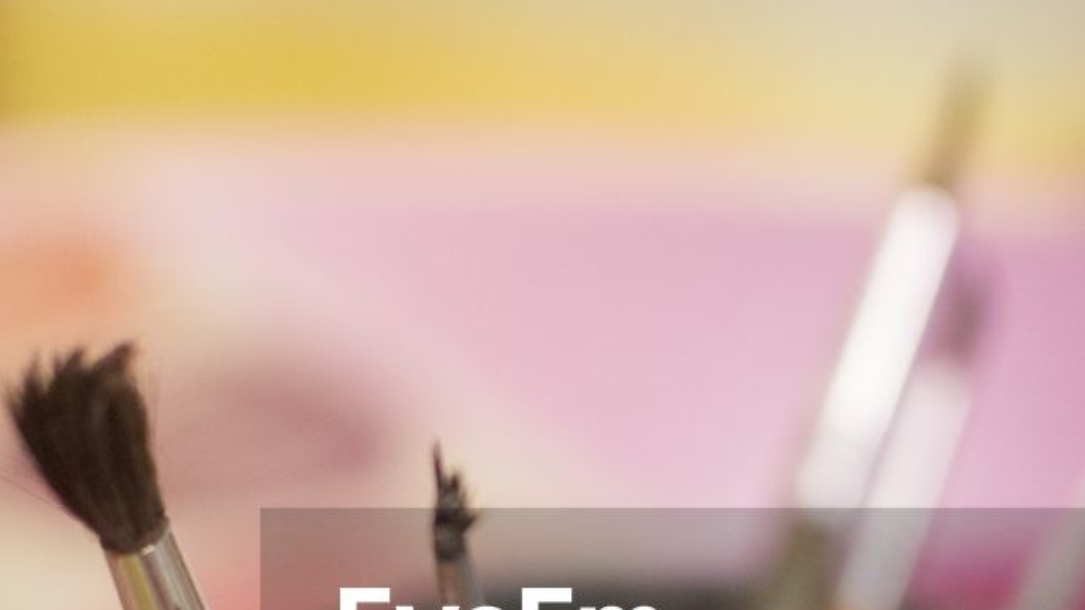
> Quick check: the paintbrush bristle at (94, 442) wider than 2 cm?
no
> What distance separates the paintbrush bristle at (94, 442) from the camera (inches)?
Depth: 11.3 in.
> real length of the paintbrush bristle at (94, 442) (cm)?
Somewhere around 1.7 cm.
